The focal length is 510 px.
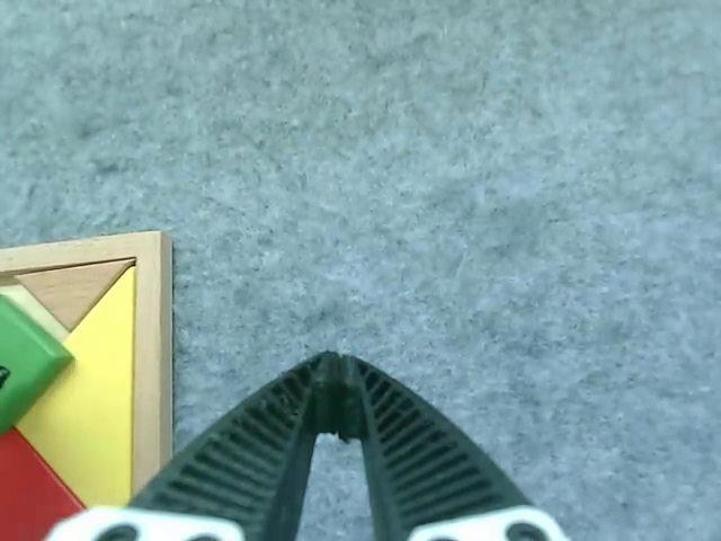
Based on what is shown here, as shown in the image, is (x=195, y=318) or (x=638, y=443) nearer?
(x=638, y=443)

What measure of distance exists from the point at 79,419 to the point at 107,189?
0.089m

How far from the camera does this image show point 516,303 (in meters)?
0.173

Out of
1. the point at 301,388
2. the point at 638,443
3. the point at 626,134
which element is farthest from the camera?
the point at 626,134

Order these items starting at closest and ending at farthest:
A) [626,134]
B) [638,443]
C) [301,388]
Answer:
[301,388] < [638,443] < [626,134]

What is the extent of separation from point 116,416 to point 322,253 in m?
0.090

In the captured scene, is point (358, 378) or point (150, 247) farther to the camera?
point (150, 247)

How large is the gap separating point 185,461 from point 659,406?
0.467 feet

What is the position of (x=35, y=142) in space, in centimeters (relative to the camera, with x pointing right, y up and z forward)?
(-14.3, 5.4, 21.6)

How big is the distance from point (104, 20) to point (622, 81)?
218 millimetres

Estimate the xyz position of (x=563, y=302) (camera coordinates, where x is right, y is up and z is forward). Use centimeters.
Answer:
(6.4, -1.1, 17.1)

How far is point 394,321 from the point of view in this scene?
178 millimetres

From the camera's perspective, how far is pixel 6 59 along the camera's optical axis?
0.750 feet

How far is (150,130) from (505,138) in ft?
0.465

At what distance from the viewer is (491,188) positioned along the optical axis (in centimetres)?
18.4

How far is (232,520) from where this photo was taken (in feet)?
0.255

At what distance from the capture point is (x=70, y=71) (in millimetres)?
222

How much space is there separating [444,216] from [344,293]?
1.80 inches

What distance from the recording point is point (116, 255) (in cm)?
18.8

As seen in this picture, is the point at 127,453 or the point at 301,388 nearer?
the point at 301,388

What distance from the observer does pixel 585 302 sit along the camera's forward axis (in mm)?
170

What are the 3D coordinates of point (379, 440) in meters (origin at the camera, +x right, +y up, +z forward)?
(0.001, -0.032, 0.097)

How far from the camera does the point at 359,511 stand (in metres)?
0.165
